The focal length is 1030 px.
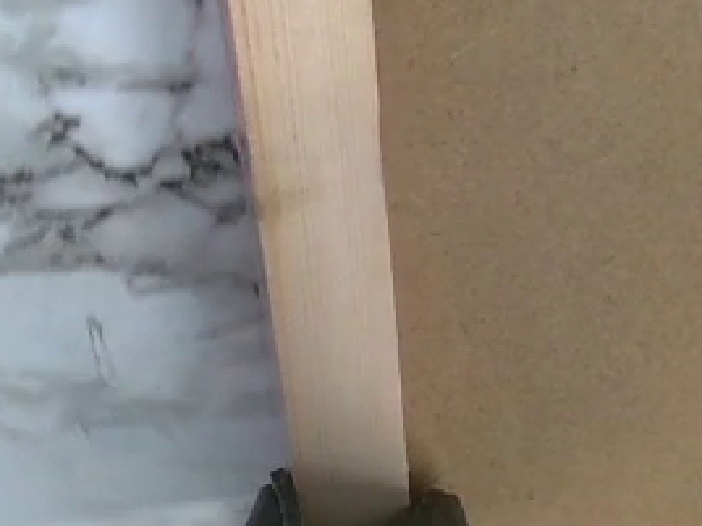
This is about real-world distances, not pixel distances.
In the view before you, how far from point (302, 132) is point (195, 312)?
0.035 meters

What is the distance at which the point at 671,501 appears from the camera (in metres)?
0.161

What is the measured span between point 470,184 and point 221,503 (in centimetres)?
6.3

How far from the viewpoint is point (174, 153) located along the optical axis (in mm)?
134

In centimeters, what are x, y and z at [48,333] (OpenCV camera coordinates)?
(-4.0, 1.0, 14.0)

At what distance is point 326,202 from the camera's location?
124 millimetres

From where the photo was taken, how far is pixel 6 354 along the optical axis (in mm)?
140

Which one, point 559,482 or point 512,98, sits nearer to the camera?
point 512,98

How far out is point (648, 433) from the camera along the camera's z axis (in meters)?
0.155

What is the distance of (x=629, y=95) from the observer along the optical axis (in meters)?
0.132

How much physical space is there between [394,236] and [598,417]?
4.5 centimetres

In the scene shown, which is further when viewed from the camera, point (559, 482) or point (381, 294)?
point (559, 482)

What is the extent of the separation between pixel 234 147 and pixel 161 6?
0.75 inches

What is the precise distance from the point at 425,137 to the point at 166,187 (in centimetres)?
3.4

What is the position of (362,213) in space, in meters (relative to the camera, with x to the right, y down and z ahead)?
(0.002, -0.006, 0.126)

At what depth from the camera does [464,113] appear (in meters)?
0.129

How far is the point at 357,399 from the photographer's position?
5.29 inches

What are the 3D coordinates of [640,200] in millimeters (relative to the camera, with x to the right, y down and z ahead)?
(39, -8, 138)

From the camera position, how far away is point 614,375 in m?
0.149
